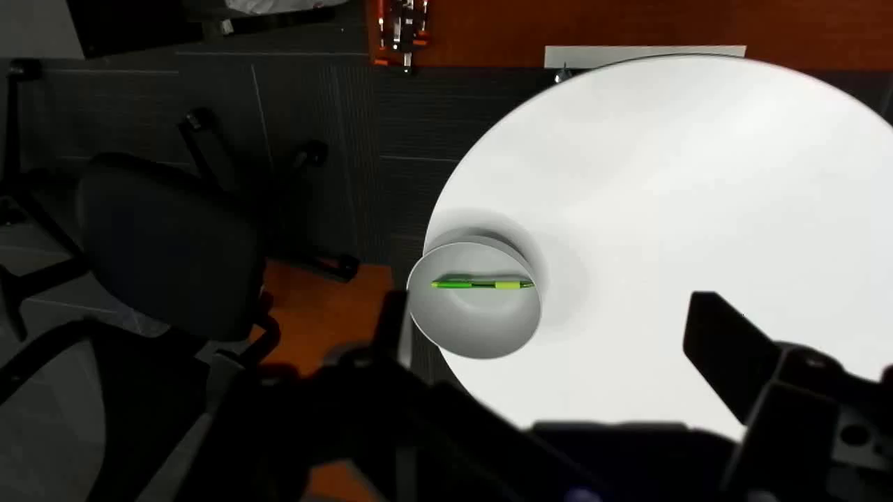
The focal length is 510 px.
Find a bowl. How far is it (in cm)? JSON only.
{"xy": [478, 323], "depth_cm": 68.3}
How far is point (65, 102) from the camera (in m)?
1.656
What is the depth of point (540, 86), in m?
1.299
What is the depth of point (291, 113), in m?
1.471
